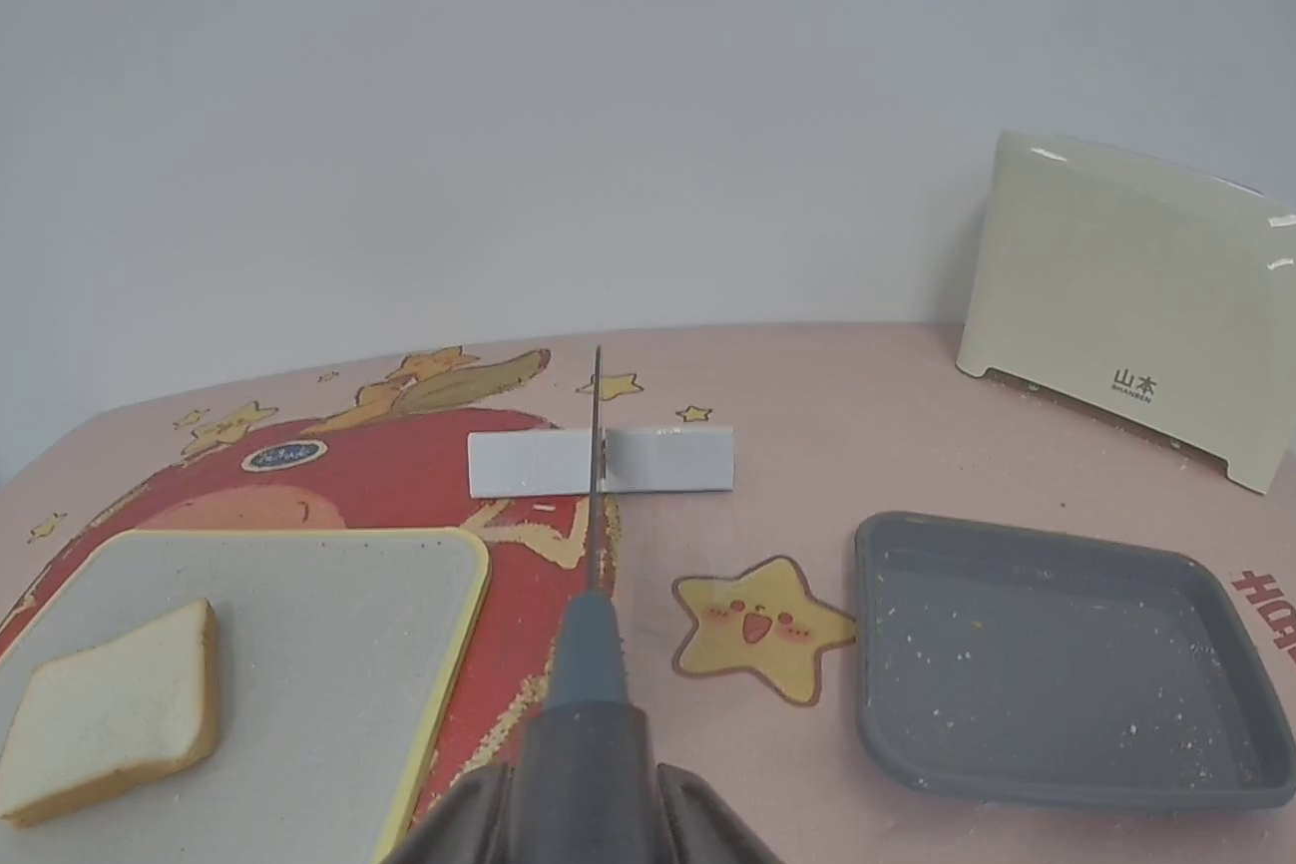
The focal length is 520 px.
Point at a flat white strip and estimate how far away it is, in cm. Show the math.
Location: (668, 460)
Endpoints: (468, 465), (733, 457)
Apparent size = √((733 − 468)² + (465 − 457)²) = 265 px
Real size ≈ 11.1 cm
Distance = focal length × real size ÷ apparent size = 520 × 11.1 ÷ 265 = 21.8 cm
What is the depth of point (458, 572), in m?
0.188
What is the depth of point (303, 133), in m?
0.303
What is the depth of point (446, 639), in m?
0.162
